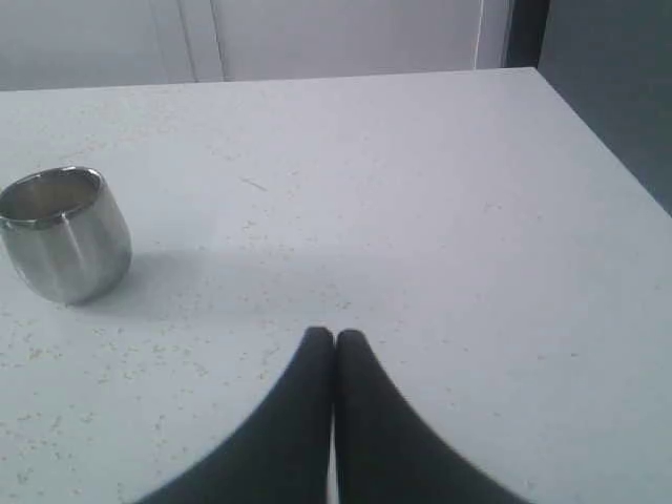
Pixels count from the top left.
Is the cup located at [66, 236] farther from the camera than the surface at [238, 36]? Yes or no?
no

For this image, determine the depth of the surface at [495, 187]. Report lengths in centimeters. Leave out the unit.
47.8

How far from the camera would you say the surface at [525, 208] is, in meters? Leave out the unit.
0.448

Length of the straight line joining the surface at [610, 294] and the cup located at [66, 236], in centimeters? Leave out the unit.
36.3

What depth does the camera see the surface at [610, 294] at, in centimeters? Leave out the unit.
36.1

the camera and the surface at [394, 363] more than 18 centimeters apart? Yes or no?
yes

